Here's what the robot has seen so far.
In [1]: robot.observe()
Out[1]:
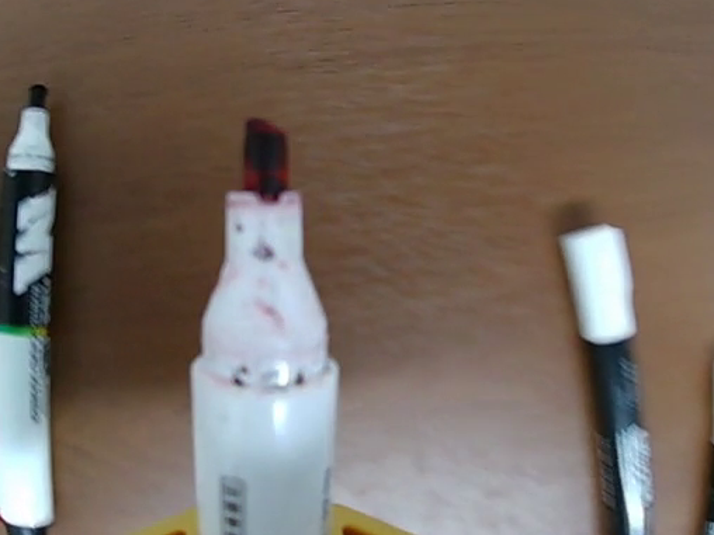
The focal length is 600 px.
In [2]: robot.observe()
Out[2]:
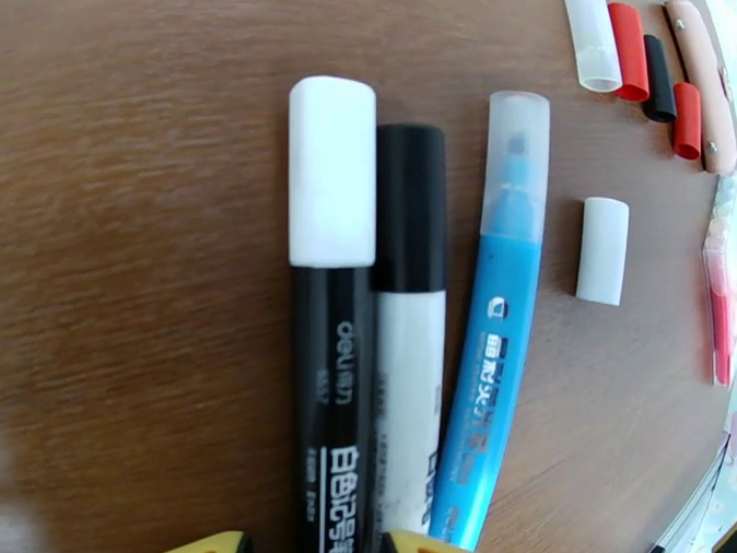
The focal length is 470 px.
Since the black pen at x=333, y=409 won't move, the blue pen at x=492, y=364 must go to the left in the image to meet it.
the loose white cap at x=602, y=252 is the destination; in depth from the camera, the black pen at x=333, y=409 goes farther
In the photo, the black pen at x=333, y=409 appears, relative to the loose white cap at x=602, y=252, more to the left.
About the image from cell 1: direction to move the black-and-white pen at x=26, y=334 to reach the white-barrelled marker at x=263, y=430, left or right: right
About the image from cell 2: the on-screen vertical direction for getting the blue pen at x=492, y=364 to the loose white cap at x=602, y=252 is up
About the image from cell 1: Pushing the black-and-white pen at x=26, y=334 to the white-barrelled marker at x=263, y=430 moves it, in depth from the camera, closer
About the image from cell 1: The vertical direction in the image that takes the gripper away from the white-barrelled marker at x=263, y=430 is down.
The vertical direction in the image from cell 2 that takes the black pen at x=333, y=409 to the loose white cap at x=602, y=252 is up.
